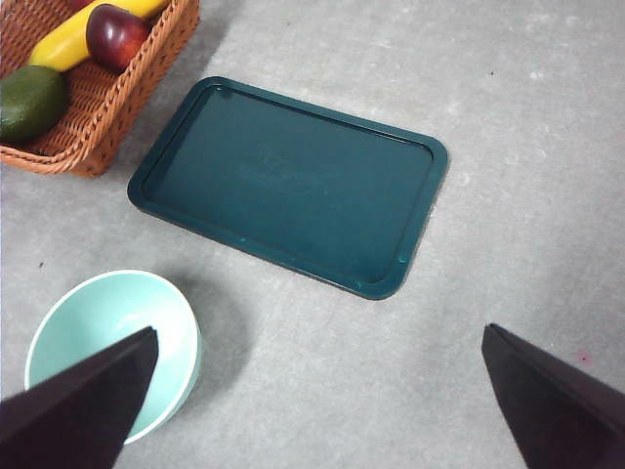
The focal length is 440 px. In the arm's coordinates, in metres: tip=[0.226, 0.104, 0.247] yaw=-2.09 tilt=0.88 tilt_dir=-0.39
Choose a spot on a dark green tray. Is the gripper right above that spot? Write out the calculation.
Dark green tray: pixel (319, 191)
Spot straight below the gripper: (366, 424)
Offset right in the picture: about -0.034 m
Offset up in the picture: about 0.194 m
Picture right, in the arm's axes = (cos(yaw), sin(yaw)) = (cos(-2.09), sin(-2.09)) = (-0.496, -0.868)
Picture up, in the arm's axes = (-sin(yaw), cos(yaw)) = (0.868, -0.496)
Move = offset right * picture right + offset up * picture up = -0.034 * (-0.496, -0.868) + 0.194 * (0.868, -0.496) = (0.185, -0.067) m
Goal = tip + move = (0.226, 0.104) + (0.185, -0.067) = (0.411, 0.037) m
Distance to move = sqrt(0.185^2 + (-0.067)^2) = 0.197 m
Lined up (within 0.02 m)? 0.197 >= 0.02, so no
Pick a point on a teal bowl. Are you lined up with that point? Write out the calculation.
Teal bowl: pixel (115, 303)
Spot straight below the gripper: (366, 424)
Offset right in the picture: about -0.192 m
Offset up in the picture: about 0.085 m
Picture right, in the arm's axes = (cos(yaw), sin(yaw)) = (cos(-2.09), sin(-2.09)) = (-0.496, -0.868)
Picture up, in the arm's axes = (-sin(yaw), cos(yaw)) = (0.868, -0.496)
Move = offset right * picture right + offset up * picture up = -0.192 * (-0.496, -0.868) + 0.085 * (0.868, -0.496) = (0.169, 0.124) m
Goal = tip + move = (0.226, 0.104) + (0.169, 0.124) = (0.395, 0.228) m
Distance to move = sqrt(0.169^2 + 0.124^2) = 0.210 m
Lined up (within 0.02 m)? 0.210 >= 0.02, so no
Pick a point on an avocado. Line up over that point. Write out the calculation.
Avocado: pixel (33, 93)
Spot straight below the gripper: (366, 424)
Offset right in the picture: about -0.304 m
Offset up in the picture: about 0.286 m
Picture right, in the arm's axes = (cos(yaw), sin(yaw)) = (cos(-2.09), sin(-2.09)) = (-0.496, -0.868)
Picture up, in the arm's axes = (-sin(yaw), cos(yaw)) = (0.868, -0.496)
Move = offset right * picture right + offset up * picture up = -0.304 * (-0.496, -0.868) + 0.286 * (0.868, -0.496) = (0.399, 0.122) m
Goal = tip + move = (0.226, 0.104) + (0.399, 0.122) = (0.625, 0.226) m
Distance to move = sqrt(0.399^2 + 0.122^2) = 0.417 m
Already lined up (within 0.02 m)? 0.417 >= 0.02, so no
